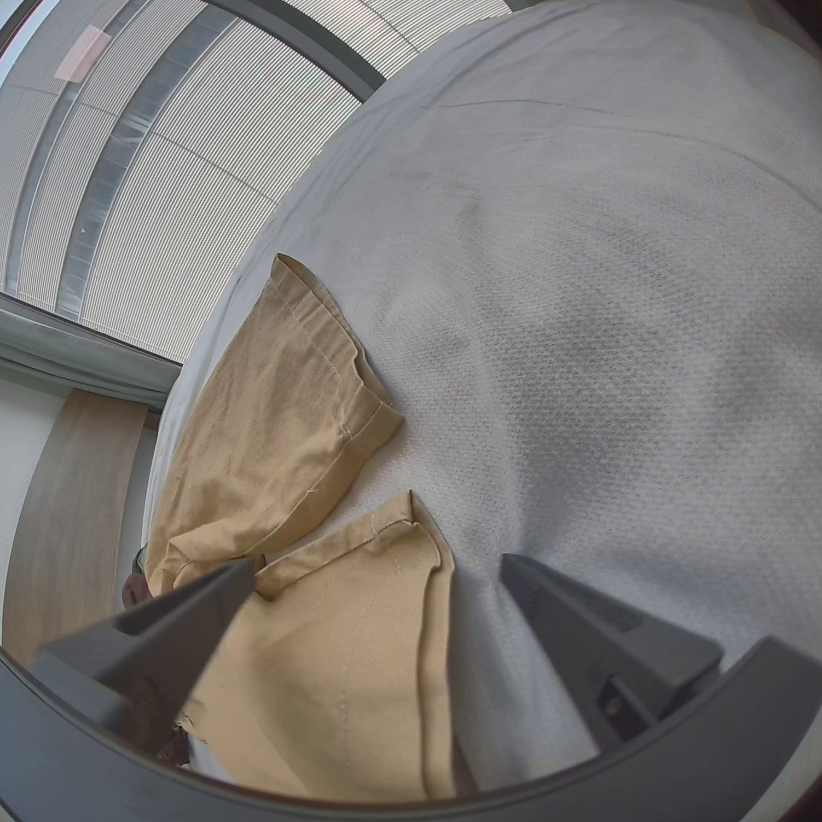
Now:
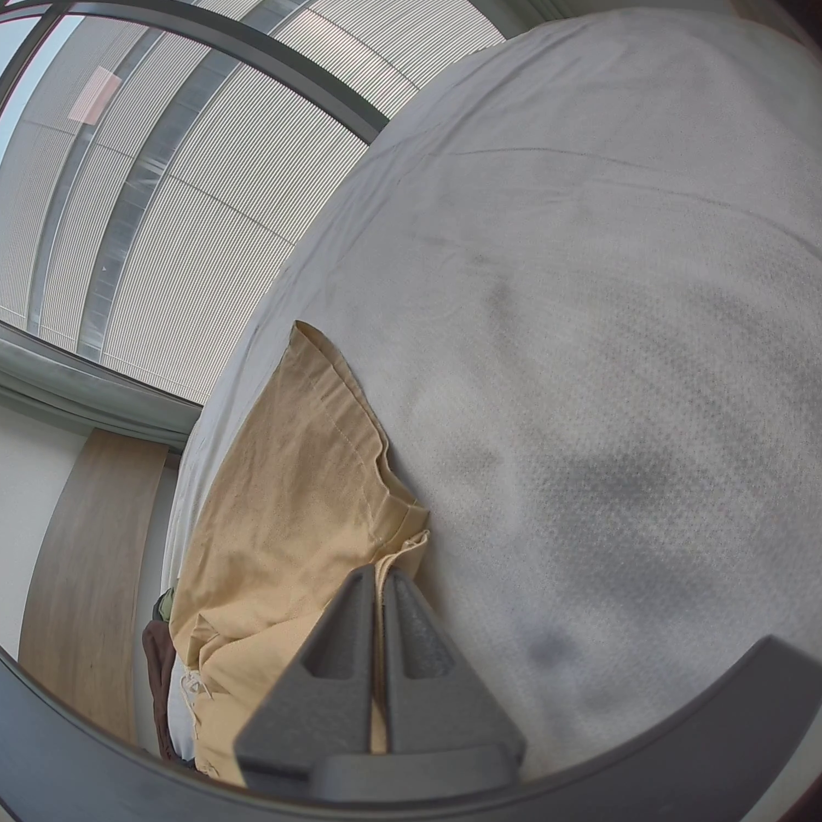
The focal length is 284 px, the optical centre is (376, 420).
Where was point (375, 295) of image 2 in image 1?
[357, 229]
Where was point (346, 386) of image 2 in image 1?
[324, 307]
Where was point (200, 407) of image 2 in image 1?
[180, 366]
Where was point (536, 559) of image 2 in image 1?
[499, 425]
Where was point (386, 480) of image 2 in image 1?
[361, 373]
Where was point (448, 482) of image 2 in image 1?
[416, 370]
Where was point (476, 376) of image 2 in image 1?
[445, 277]
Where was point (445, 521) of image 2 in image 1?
[413, 409]
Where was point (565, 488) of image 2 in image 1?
[525, 356]
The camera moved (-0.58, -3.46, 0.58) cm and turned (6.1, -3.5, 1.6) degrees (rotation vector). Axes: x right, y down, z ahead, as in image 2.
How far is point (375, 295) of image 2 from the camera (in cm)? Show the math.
In image 1: (357, 229)
Lens distortion: too large to triangulate
Depth by eye ≈ 22.5 cm
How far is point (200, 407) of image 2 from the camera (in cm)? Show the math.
In image 1: (180, 366)
Lens distortion: too large to triangulate
Depth by eye ≈ 119.1 cm
